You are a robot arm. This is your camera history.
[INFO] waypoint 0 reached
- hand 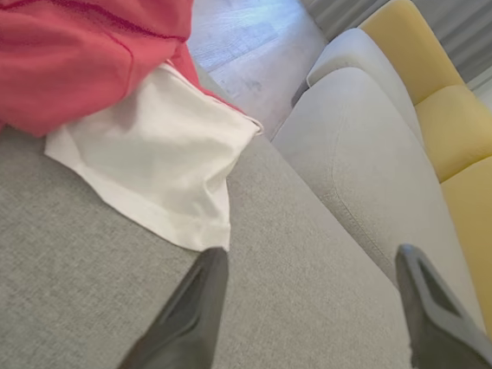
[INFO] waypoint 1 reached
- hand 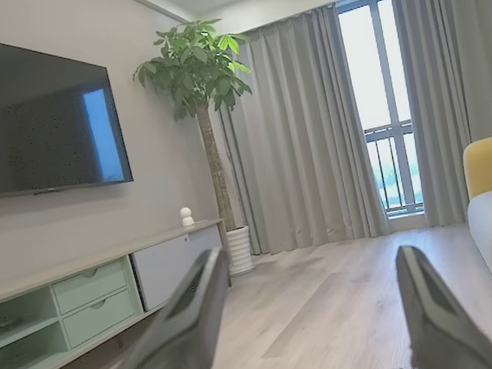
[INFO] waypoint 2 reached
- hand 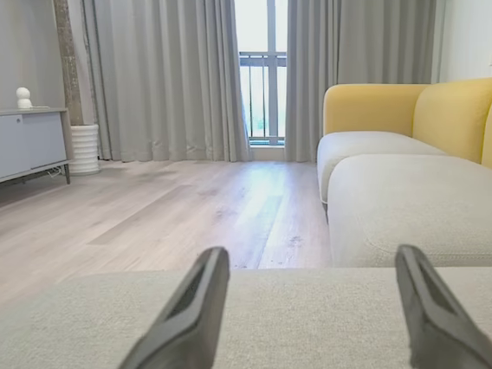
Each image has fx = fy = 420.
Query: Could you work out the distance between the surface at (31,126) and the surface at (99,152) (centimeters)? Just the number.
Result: 145
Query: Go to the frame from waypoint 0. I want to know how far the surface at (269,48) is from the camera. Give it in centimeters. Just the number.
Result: 207
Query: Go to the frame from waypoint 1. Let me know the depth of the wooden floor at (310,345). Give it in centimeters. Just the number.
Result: 168
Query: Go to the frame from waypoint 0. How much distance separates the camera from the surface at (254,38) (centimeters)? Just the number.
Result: 198
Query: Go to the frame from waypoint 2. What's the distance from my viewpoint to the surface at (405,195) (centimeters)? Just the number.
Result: 94
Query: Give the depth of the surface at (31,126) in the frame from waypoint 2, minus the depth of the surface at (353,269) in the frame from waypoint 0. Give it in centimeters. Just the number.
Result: 230
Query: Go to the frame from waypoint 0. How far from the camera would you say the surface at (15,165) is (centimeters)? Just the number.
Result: 19
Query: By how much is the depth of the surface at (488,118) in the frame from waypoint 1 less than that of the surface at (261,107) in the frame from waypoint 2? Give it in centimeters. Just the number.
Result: 79
